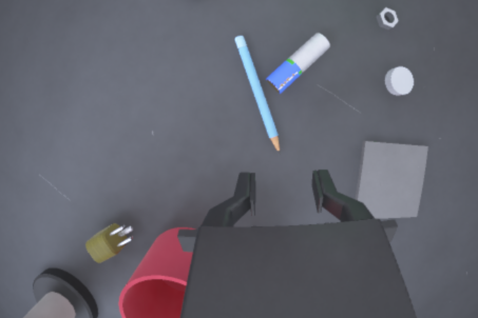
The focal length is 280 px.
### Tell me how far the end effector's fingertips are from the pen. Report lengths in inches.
3.8

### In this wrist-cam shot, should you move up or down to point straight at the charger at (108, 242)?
down

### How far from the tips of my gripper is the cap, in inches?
6.4

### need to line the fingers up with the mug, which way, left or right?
left

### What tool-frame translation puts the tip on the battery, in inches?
right: 0.7, then up: 1.9, then forward: 3.8

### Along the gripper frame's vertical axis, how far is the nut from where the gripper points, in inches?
up: 3.4

